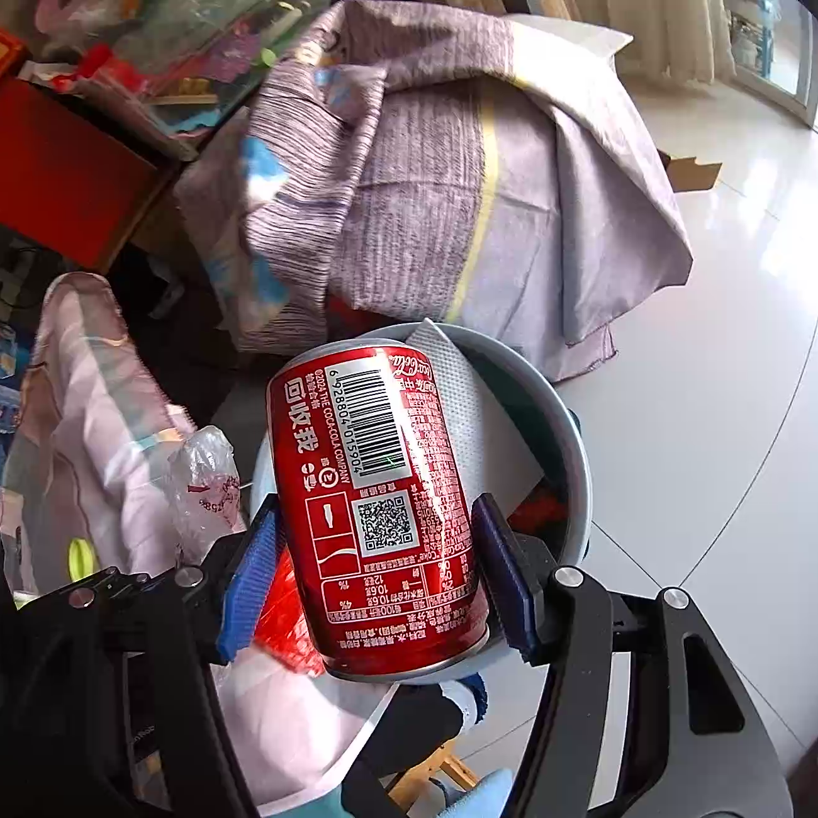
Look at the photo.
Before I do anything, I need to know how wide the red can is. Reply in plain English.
0.049 m wide.
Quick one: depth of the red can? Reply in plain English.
About 0.095 m from the camera.
